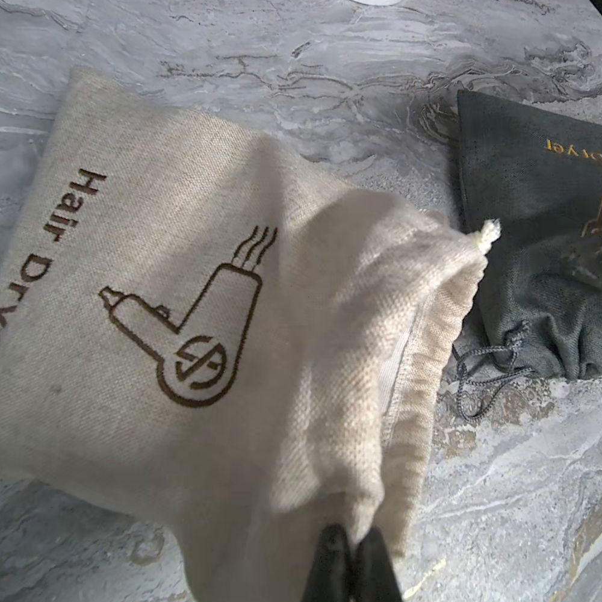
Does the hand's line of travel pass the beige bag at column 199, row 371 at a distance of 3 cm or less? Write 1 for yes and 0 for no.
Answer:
0
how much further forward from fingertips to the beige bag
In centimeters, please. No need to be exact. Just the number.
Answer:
7
